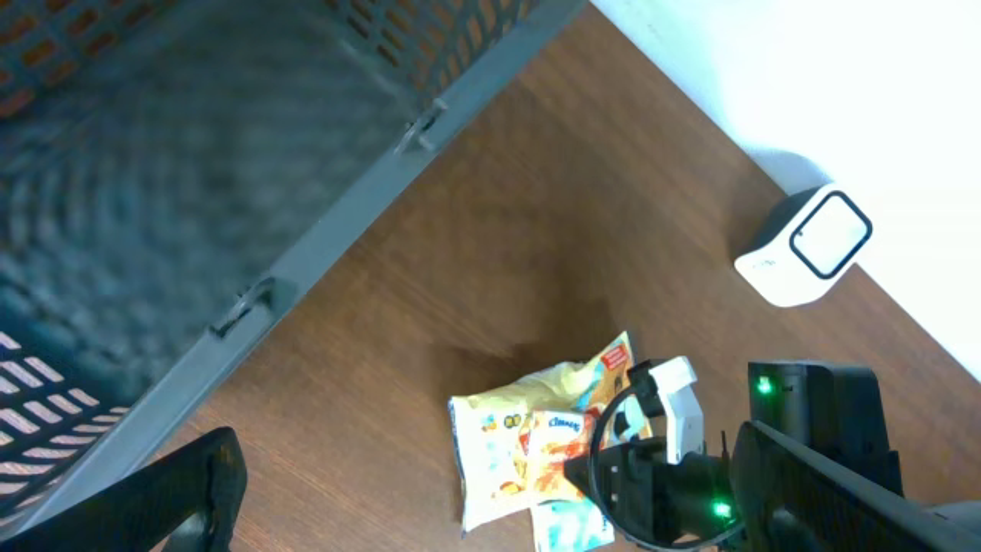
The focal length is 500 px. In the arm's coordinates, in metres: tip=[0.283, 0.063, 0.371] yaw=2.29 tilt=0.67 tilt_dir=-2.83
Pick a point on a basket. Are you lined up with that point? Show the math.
Basket: at (223, 124)
Going straight down, the gripper lands at: (365, 375)
Gap right in the image ≈ -0.132 m
Gap up in the image ≈ 0.214 m
Image right, in the arm's axes = (cos(yaw), sin(yaw)) = (cos(2.29), sin(2.29)) = (-0.659, 0.752)
Image up, in the arm's axes = (-sin(yaw), cos(yaw)) = (-0.752, -0.659)
Move = gap right × image right + gap up × image up = -0.132 × (-0.659, 0.752) + 0.214 × (-0.752, -0.659) = (-0.074, -0.240) m
Target = tip + move = (0.283, 0.063) + (-0.074, -0.240) = (0.209, -0.177) m
Length of the move = √((-0.074)² + (-0.240)²) = 0.251 m
Lined up (within 0.02 m)? 0.251 ≥ 0.02, so no
